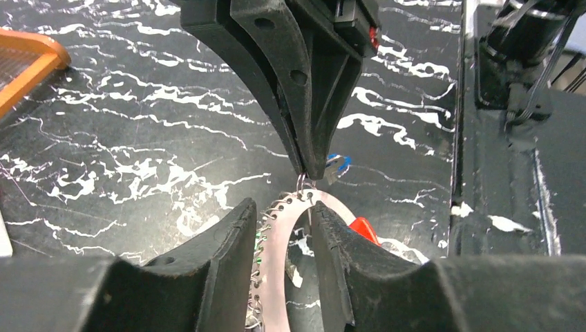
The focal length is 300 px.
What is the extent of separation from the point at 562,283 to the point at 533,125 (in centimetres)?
34.4

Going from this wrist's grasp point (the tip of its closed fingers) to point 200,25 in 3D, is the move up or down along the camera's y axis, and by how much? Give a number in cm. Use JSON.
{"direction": "up", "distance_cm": 7.5}

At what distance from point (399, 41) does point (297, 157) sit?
0.286 metres

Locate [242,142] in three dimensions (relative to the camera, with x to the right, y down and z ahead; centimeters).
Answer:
(-4.5, -2.7, 29.7)

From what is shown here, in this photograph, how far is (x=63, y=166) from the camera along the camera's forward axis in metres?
0.289

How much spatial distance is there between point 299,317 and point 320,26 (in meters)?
0.184

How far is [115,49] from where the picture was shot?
39.3 cm

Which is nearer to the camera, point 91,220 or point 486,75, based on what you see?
point 91,220

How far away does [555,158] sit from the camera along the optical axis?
0.890ft

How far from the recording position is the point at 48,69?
343mm

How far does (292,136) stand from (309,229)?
10.0cm

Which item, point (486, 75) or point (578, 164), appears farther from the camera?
point (486, 75)

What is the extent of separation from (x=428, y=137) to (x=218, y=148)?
0.207 meters

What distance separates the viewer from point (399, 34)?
0.387m

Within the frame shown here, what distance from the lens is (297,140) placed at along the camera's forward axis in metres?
0.171

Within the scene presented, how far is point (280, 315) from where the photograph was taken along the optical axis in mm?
187

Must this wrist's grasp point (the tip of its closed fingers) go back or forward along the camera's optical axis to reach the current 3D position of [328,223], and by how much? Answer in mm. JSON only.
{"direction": "back", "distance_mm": 45}

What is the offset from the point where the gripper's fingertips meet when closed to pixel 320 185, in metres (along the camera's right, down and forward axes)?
(0.032, -0.003, 0.116)

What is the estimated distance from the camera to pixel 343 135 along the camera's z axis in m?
0.297

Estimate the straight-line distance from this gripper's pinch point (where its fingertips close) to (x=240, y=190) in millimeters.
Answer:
124

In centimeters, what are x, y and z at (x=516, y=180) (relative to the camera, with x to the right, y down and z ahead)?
(20.5, 1.1, 26.4)

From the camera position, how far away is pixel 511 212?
0.247 metres

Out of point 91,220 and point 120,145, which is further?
point 120,145

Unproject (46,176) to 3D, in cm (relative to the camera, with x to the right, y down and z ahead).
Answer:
(-23.1, 0.7, 28.3)

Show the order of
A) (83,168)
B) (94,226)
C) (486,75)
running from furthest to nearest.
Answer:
1. (486,75)
2. (83,168)
3. (94,226)

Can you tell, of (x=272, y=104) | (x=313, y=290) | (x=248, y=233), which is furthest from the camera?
(x=313, y=290)

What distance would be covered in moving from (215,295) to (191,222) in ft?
0.648
